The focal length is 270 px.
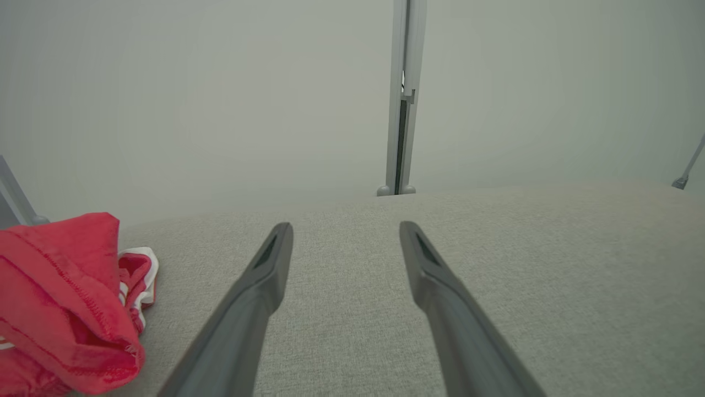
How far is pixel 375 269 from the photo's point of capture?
288 millimetres

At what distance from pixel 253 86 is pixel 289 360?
62.0cm

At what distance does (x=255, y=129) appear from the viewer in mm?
677

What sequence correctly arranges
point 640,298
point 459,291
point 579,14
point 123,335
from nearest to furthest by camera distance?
point 459,291
point 123,335
point 640,298
point 579,14

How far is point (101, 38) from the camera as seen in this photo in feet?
1.763

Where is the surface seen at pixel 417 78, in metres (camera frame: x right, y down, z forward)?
(0.162, -0.332, 0.666)

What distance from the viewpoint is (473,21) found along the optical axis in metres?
0.617

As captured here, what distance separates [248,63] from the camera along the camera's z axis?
60.5cm

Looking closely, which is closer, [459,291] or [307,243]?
[459,291]

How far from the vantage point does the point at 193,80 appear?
0.605 m

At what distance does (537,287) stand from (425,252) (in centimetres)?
24.1

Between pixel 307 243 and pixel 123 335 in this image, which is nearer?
pixel 123 335

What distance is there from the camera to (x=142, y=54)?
1.855ft

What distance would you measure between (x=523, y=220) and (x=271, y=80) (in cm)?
59.7

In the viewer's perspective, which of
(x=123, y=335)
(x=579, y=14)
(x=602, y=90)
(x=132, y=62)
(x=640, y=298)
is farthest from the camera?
(x=602, y=90)

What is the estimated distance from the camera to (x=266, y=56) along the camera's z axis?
1.985 ft

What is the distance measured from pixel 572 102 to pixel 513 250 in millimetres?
705

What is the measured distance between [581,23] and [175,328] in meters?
1.017

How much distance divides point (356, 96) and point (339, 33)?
14.1 centimetres

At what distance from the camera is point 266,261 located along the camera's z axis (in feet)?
0.280

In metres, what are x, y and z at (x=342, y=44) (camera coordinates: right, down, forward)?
(-0.024, -0.385, 0.615)

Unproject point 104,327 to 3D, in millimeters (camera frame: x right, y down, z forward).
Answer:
(-160, 75, 166)

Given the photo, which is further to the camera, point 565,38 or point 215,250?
point 565,38
